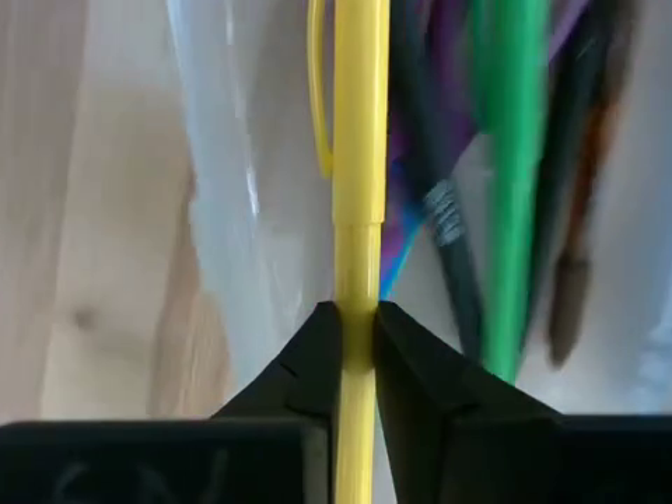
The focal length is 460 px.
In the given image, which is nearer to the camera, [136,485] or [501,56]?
[136,485]

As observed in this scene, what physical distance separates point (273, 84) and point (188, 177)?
0.119ft

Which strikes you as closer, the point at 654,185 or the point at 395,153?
the point at 395,153

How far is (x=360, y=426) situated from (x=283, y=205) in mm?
68

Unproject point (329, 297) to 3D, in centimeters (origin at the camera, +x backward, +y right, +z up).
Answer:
(-15.4, -0.2, -1.5)

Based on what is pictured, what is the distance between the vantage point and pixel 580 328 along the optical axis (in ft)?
0.579

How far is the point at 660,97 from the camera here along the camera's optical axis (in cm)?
14.6

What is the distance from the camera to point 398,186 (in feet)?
0.438

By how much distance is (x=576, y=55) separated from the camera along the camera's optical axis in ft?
0.431

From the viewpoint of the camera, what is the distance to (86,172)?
0.127 meters

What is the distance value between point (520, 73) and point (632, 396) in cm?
15.5

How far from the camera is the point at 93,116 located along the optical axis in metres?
0.122

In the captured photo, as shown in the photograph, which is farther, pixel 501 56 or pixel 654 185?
pixel 654 185

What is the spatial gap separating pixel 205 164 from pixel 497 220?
87 mm

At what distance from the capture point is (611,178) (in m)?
0.154

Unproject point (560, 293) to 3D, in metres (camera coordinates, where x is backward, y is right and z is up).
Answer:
(-0.165, 0.080, -0.015)

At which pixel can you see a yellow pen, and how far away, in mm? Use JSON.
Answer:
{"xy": [356, 168], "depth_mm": 94}

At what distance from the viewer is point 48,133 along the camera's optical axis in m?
0.121
